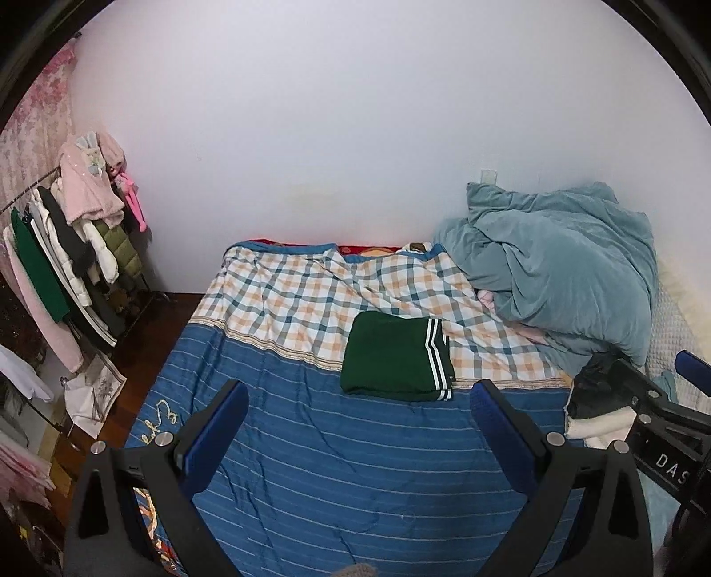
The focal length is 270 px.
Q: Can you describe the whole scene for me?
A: A bed with a blue striped cover and a checked section stands against a plain pale wall, with a folded dark green garment on it and a rumpled blue-grey blanket piled at the right. To the left, clothes in pink, white, green and black hang on a rack above a dark wooden floor. Dark gripper parts with blue pads show along the lower part of the view.
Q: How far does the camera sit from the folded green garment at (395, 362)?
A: Approximately 72.3 centimetres
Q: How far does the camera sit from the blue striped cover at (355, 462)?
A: Approximately 57.0 centimetres
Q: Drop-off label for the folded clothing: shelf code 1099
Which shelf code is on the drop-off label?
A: Shelf code 1099
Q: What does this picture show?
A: It shows a bedroom seen from a gripper's camera, with a folded piece of clothing on a bed and a rack of clothes beside it.
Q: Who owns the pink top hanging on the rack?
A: The photo can't tell us who owns it.
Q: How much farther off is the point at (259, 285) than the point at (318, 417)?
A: Approximately 36.8 centimetres
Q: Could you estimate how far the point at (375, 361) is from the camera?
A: Approximately 73.6 centimetres
